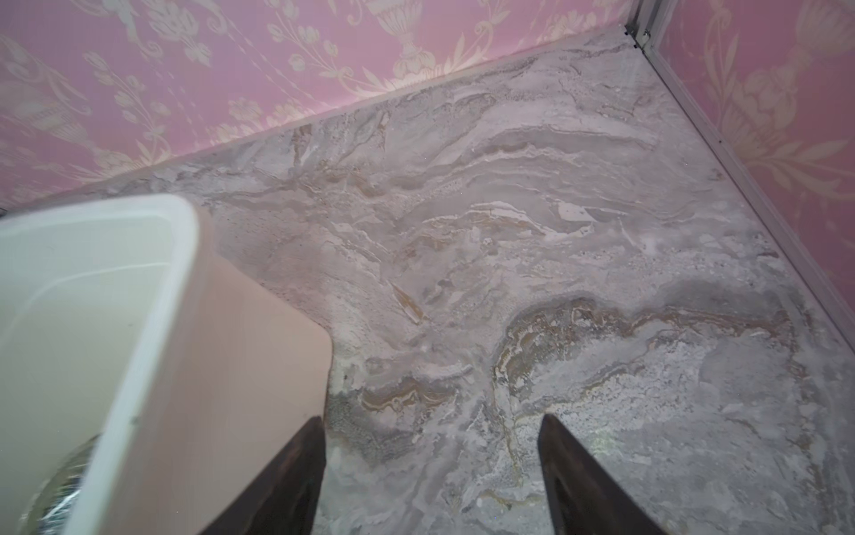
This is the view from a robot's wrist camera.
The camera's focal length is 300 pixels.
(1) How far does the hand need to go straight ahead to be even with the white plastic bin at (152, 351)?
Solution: Approx. 28 mm.
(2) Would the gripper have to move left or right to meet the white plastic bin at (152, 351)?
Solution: The answer is left.
